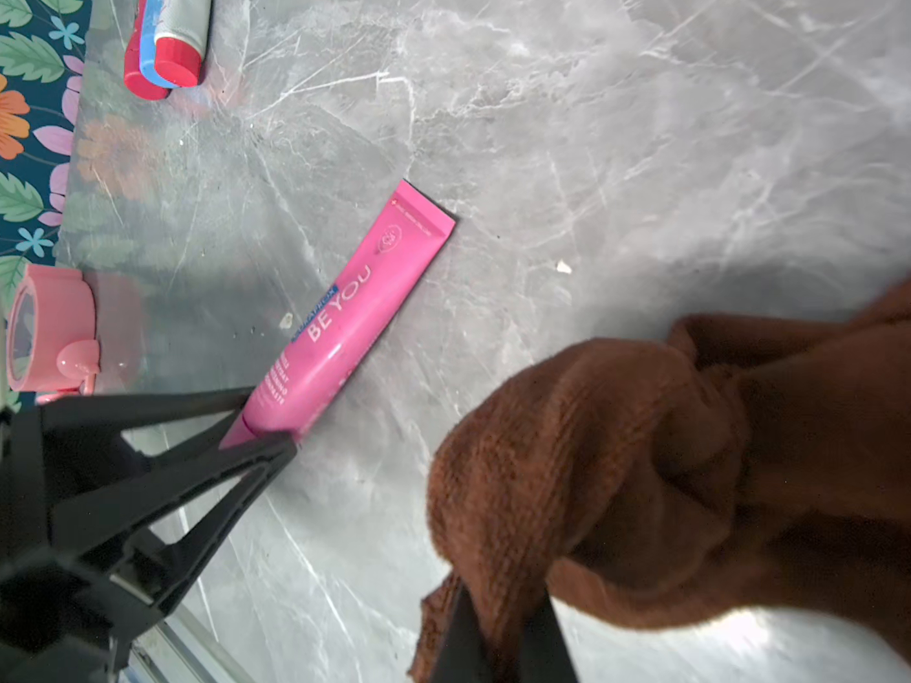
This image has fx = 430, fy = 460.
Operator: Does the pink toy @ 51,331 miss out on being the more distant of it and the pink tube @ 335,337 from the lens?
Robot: no
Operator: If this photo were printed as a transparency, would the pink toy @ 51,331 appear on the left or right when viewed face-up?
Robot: left
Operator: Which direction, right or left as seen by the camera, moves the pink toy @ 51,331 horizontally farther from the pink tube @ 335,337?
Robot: left
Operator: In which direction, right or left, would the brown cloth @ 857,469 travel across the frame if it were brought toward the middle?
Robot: left
